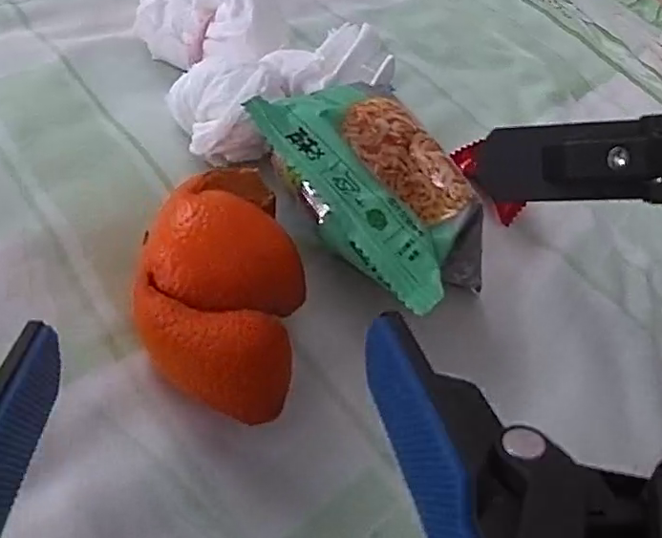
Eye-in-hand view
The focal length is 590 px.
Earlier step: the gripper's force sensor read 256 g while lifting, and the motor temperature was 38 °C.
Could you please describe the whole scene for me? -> An orange peel lies on a pale cloth, next to a green food packet with a picture of noodle-like food on it. Crumpled white tissues sit behind them, and a bit of something red and shiny shows beside the packet. Blue and black gripper fingers reach in from the bottom, and a black arm-like part comes in from the right.
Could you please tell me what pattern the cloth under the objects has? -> It has a faint pattern of large pale green and white blocks, with thin lines.
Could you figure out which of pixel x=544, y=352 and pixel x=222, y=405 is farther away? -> Pixel x=544, y=352.
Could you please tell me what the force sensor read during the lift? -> The force sensor read 256 g.
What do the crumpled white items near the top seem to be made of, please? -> They seem to be made of thin tissue paper.
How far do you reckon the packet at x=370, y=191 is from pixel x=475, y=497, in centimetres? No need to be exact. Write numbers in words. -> Eleven centimetres.
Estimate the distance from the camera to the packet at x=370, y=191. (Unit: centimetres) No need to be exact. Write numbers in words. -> Seventeen centimetres.
